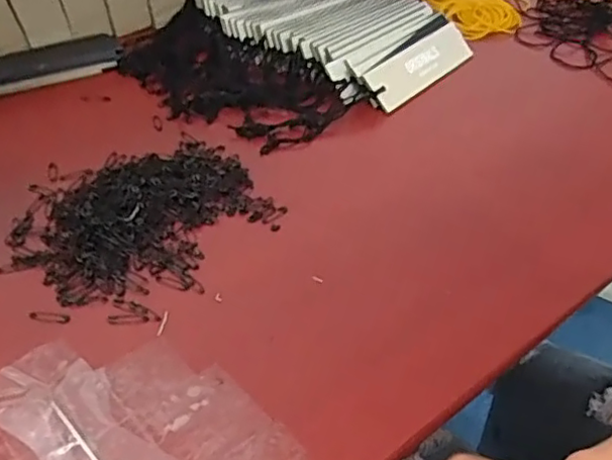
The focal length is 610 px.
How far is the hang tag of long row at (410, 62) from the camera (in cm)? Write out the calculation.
Edge pixels: (373, 95), (464, 38)
Real span ≈ 8.4 cm
Span in pixels = √((464 - 373)² + (95 - 38)²) = 107 px
Distance = focal length × real span / span in pixels = 610 × 8.4 / 107 = 47.9 cm
